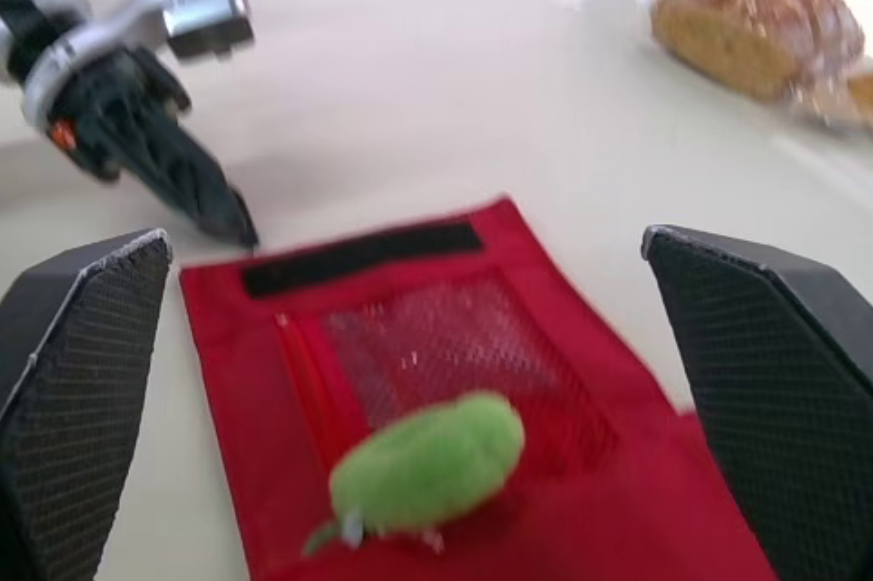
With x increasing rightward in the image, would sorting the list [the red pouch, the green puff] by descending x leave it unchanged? no
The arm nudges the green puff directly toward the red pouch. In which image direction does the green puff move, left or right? left
